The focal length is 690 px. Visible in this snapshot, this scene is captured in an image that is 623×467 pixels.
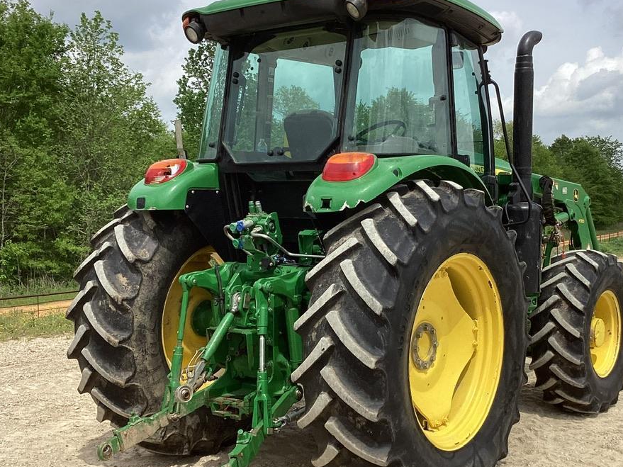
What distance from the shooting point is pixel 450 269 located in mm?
3754

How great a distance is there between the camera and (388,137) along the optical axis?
379cm

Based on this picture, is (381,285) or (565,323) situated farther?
(565,323)

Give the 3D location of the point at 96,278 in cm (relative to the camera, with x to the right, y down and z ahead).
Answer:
(-124, 26, 403)

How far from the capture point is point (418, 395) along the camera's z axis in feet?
11.7

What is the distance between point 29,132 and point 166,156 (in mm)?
6791

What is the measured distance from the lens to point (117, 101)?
83.5 ft

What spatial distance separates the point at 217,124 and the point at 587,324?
3.07 m

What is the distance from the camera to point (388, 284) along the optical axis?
3.10m

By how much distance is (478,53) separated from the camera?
4.75 meters

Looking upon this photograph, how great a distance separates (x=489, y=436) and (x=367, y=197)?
5.20ft

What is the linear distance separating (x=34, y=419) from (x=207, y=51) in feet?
38.6

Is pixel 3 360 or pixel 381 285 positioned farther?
pixel 3 360

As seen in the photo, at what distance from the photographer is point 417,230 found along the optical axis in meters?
3.22

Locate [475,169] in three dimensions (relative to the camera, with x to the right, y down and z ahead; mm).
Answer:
(1111, -436, 4598)

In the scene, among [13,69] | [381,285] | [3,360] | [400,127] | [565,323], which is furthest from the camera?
[13,69]

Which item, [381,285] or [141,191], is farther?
[141,191]

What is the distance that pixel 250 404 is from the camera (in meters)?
3.74

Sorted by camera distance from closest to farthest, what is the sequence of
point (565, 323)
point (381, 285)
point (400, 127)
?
point (381, 285) → point (400, 127) → point (565, 323)

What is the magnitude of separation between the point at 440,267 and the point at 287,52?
167 centimetres

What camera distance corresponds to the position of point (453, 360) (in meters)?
3.84

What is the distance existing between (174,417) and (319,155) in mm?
1600

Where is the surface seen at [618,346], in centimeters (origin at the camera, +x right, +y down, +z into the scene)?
(257, 95, 560)
